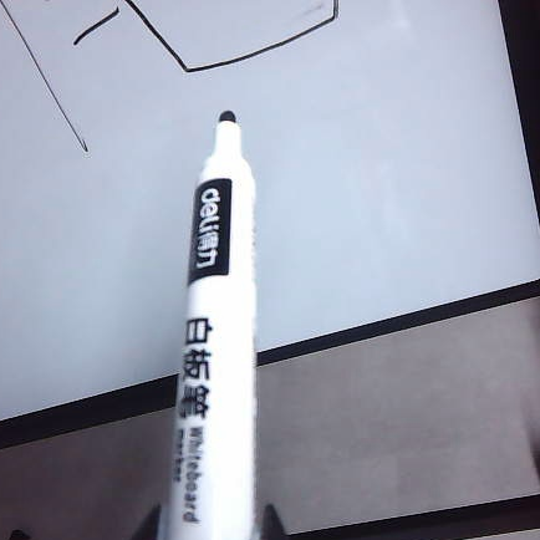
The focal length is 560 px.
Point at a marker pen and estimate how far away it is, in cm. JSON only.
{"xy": [214, 337], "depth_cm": 10.9}
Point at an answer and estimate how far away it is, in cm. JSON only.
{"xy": [235, 56], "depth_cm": 35.2}
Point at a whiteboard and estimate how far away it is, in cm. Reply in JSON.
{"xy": [386, 212], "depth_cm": 42.0}
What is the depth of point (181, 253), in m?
0.456
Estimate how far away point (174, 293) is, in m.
0.485
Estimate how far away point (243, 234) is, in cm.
12.3
